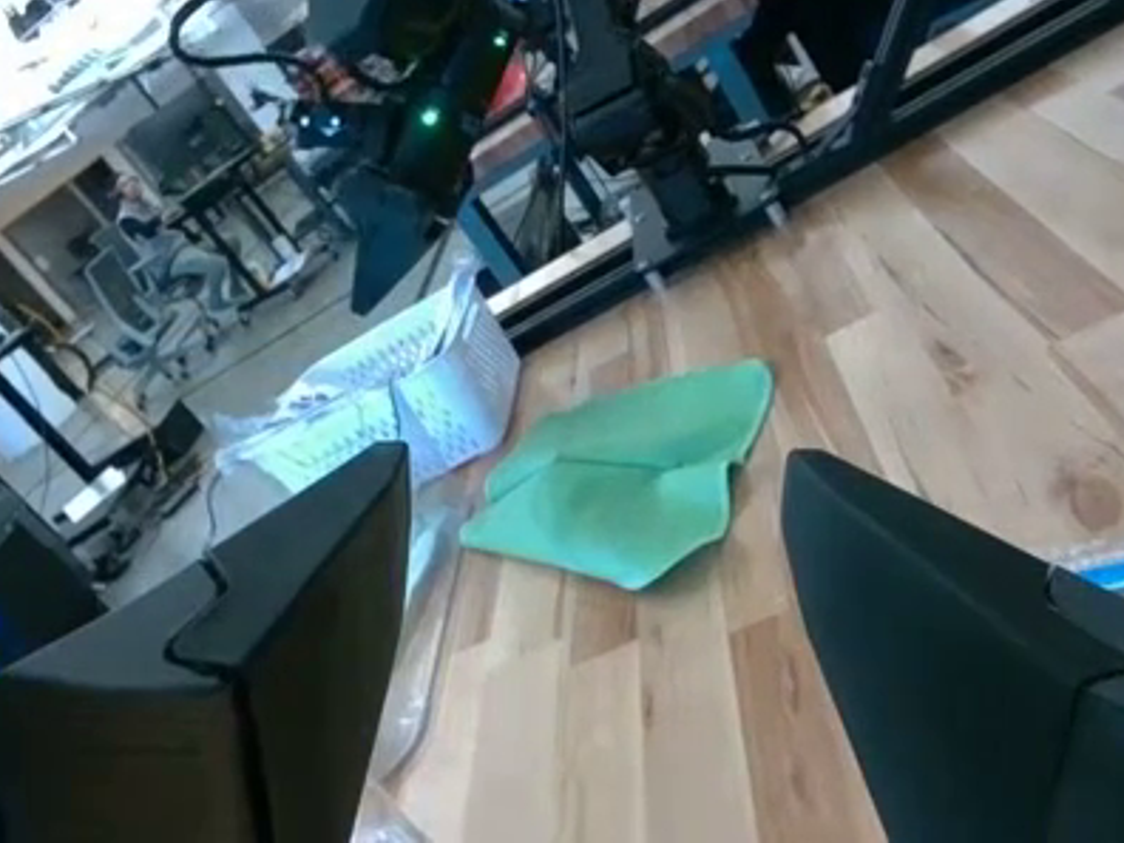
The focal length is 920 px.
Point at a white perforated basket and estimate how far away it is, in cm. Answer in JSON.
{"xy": [427, 373], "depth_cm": 63.6}
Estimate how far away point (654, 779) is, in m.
0.359
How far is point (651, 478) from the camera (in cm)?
51.5
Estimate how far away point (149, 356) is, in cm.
514.2
